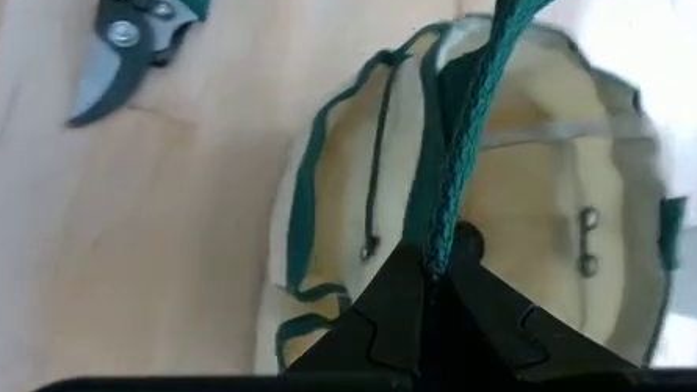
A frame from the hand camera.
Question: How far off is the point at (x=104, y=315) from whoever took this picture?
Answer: 244 millimetres.

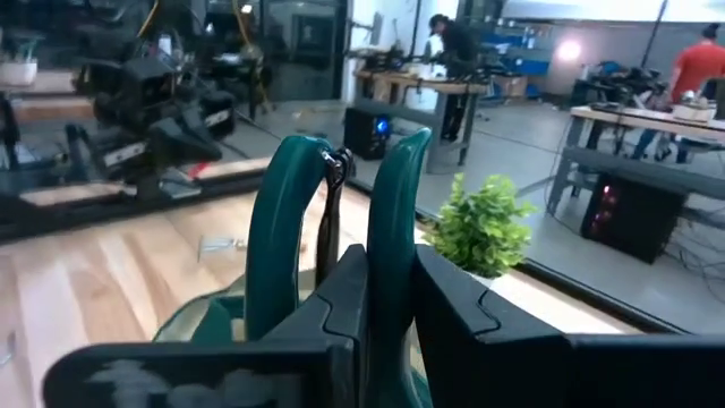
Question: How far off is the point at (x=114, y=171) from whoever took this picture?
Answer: 427 millimetres.

